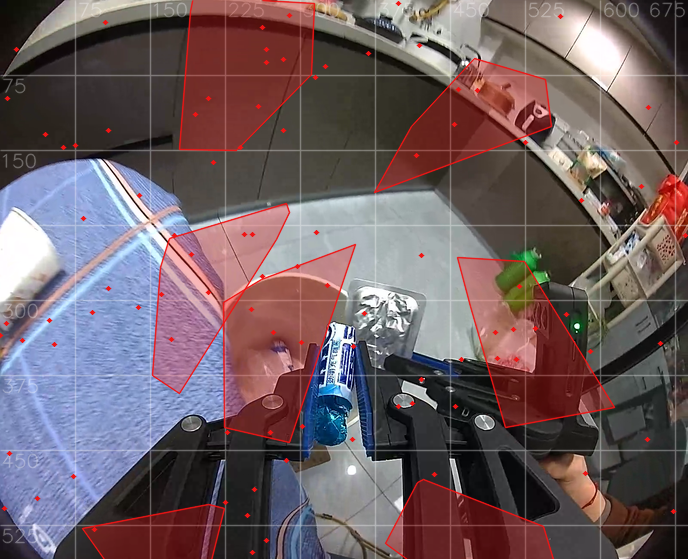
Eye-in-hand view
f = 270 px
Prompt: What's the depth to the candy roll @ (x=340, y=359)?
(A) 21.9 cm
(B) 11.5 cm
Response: B

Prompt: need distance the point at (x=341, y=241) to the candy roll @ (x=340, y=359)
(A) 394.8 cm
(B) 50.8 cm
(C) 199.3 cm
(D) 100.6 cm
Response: D

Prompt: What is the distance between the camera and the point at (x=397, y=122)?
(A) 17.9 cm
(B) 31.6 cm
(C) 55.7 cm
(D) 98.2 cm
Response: D

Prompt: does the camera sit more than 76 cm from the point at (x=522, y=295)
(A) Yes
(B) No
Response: A

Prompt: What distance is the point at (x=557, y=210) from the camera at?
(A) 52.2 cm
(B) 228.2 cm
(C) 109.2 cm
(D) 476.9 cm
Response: C

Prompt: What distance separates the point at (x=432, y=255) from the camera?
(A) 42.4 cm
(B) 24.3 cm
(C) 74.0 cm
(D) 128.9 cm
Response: D

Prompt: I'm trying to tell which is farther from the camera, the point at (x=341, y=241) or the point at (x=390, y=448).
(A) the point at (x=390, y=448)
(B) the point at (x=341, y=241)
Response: B

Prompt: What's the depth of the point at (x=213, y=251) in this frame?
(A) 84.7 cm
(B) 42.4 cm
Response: A

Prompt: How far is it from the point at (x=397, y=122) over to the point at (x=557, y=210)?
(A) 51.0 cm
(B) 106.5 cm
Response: B

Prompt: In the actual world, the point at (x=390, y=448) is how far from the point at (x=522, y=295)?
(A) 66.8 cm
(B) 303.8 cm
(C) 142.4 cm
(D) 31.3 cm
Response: C

